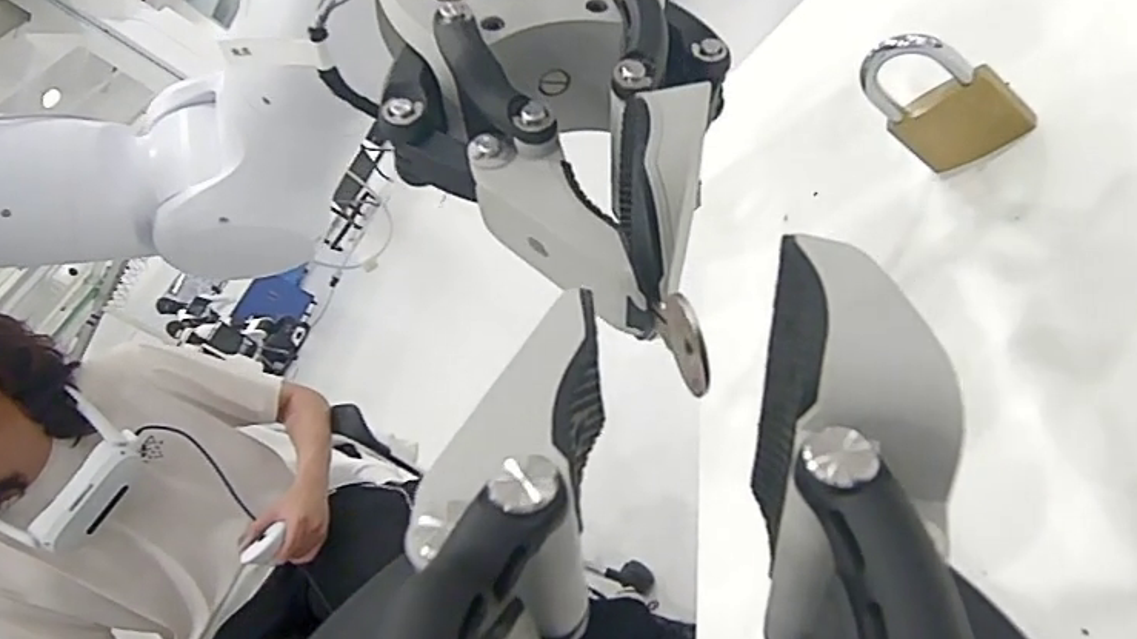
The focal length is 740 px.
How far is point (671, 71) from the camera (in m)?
0.180
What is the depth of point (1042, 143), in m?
0.260
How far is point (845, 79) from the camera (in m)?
0.411
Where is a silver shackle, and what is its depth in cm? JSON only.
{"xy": [886, 51], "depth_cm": 26.6}
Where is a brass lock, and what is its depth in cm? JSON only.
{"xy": [970, 119], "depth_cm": 27.4}
